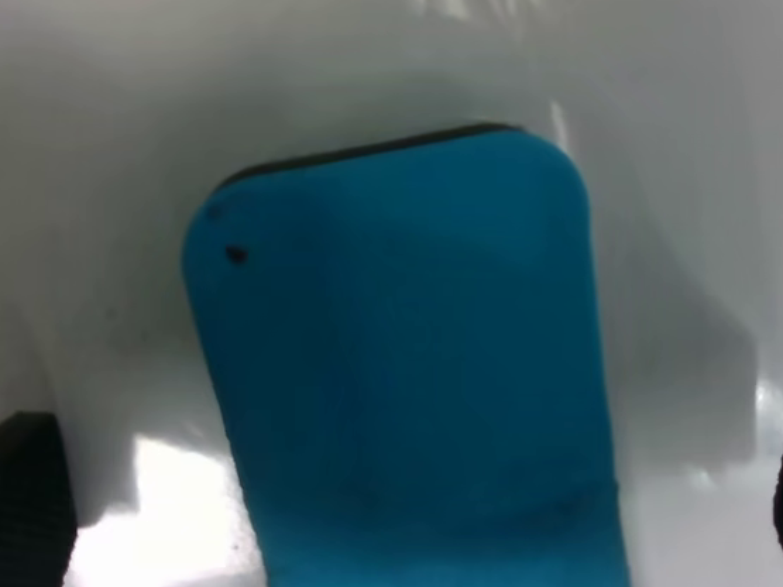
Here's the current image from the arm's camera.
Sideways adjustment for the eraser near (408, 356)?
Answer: left by 0.4 centimeters
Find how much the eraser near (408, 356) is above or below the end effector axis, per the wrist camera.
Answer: up by 2.4 centimeters
